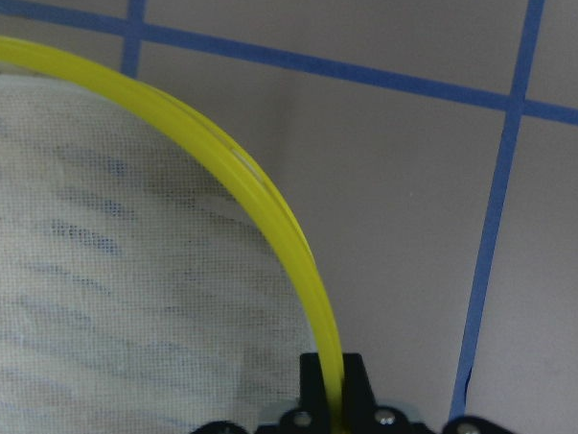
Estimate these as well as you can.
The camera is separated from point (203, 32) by 28 centimeters.
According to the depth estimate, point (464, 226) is 30 centimeters from the camera.
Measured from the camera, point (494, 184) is 30 centimeters away.
